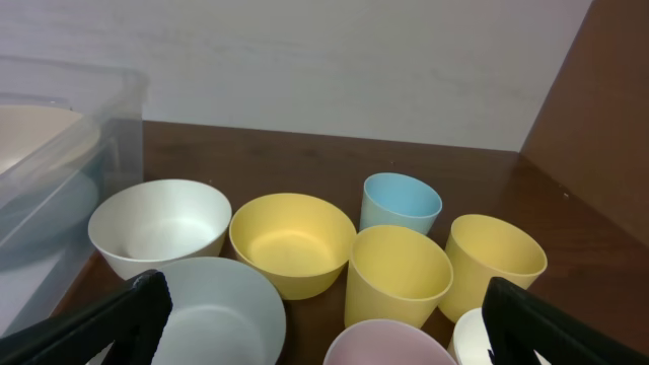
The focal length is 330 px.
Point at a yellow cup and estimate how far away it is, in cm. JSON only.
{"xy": [400, 275], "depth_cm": 28.4}
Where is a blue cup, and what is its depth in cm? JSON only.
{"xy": [402, 202], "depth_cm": 35.5}
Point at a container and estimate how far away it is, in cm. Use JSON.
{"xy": [71, 156], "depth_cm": 23.3}
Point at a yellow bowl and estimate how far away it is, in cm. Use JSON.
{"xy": [291, 231], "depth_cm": 36.7}
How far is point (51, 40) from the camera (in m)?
0.492
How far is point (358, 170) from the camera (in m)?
0.522
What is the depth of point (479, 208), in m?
0.476
